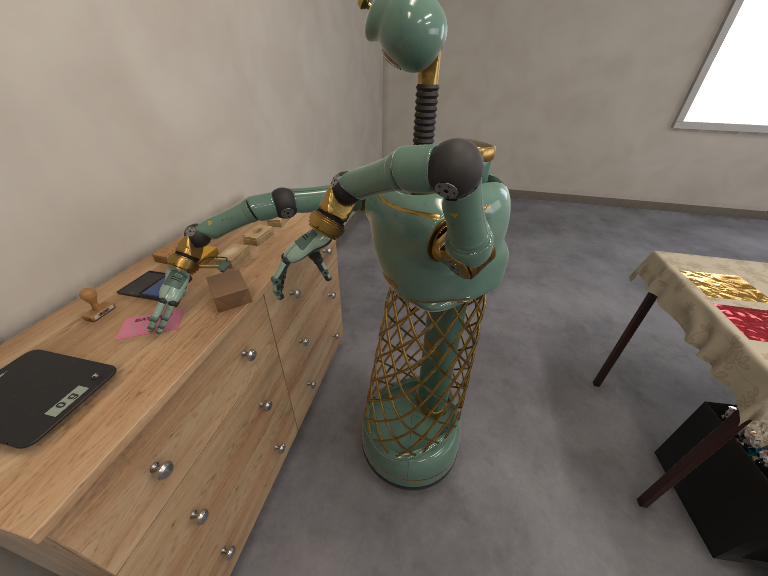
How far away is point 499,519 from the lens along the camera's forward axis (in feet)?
3.770

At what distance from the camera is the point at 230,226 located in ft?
2.405

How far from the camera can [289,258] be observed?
0.558 m

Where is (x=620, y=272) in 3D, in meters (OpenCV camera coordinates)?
(1.879, -0.123, 2.532)

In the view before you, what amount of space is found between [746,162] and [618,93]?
4.945 feet

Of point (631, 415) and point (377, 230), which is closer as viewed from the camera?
point (377, 230)

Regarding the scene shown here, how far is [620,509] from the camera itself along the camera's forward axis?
1182mm

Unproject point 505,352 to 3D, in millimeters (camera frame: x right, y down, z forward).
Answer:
(691, 367, 1811)

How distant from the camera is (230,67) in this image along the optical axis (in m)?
1.266

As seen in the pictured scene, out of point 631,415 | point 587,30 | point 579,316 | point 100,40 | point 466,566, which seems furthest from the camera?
point 587,30

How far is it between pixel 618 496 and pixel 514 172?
3.392 m

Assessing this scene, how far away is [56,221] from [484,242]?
3.281 feet

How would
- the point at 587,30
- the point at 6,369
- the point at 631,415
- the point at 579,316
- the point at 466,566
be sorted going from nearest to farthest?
the point at 6,369 → the point at 466,566 → the point at 631,415 → the point at 579,316 → the point at 587,30

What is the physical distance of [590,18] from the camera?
113.86 inches

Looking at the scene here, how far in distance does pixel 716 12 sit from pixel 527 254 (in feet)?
8.508

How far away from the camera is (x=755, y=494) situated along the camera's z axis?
959 mm

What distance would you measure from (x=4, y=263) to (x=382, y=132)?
3.707m

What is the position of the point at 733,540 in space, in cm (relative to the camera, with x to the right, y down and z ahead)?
(110.6, 79.9, 100.9)

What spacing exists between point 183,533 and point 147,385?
0.389m

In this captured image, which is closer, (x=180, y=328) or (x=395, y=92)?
(x=180, y=328)

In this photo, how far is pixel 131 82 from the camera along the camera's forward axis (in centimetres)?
90.3

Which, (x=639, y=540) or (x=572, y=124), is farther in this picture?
(x=572, y=124)

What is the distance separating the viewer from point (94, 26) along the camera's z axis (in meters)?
0.797
